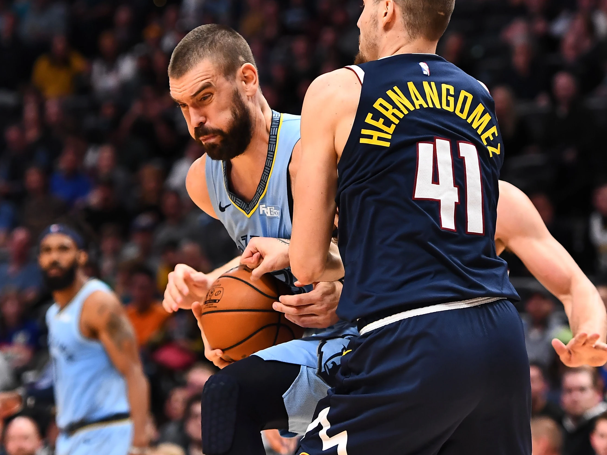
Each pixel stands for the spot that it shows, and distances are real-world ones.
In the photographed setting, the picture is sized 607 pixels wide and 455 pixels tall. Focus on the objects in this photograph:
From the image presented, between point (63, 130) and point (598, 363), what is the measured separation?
13329 millimetres

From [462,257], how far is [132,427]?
3799mm

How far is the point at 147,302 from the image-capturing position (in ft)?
37.7

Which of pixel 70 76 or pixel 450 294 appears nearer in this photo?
pixel 450 294

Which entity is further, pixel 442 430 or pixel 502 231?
pixel 502 231

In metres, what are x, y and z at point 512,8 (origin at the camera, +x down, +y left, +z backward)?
(-3.13, -2.98, -14.64)

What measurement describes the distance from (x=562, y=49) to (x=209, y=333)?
1033 centimetres

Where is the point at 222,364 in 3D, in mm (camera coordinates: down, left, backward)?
(537, 318, -4084)

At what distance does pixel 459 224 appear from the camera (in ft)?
10.7

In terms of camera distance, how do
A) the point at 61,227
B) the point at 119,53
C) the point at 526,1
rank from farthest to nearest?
the point at 119,53, the point at 526,1, the point at 61,227

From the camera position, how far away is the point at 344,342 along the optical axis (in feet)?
12.4

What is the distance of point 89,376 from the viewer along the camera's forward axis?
665cm

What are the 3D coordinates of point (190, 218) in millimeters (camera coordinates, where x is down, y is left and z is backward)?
(-116, 1413, -13017)

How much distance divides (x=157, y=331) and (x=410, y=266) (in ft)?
27.5

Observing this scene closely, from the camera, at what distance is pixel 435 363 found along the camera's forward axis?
315cm

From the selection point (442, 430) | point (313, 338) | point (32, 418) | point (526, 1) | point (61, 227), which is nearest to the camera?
point (442, 430)

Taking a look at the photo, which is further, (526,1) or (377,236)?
(526,1)

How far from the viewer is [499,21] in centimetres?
1456

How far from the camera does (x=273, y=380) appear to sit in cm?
363

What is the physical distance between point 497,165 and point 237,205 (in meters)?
1.17

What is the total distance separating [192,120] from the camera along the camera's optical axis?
4.09 meters

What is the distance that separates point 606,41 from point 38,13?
1040cm

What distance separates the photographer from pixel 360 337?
3.33 metres
